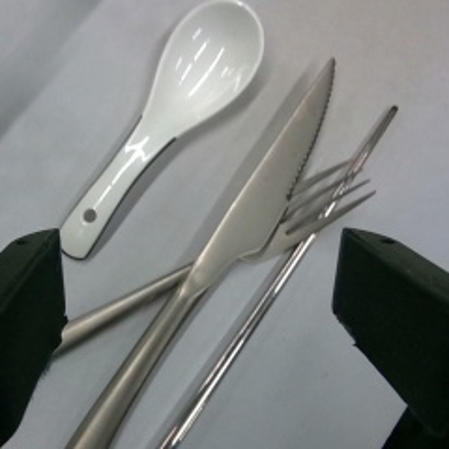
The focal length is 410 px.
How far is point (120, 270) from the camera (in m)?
0.180
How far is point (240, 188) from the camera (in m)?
0.188
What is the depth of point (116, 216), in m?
0.186
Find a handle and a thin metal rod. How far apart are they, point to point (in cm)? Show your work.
Handle: at (85, 225), depth ≈ 18.1 cm
Thin metal rod: at (197, 401), depth ≈ 17.0 cm
Difference in the image plane ≈ 8.9 cm
Depth difference = 18.1 − 17.0 = 1.1 cm
Distance = √(difference in the image plane² + depth difference²) = √(8.9² + 1.1²) = 9.0 cm
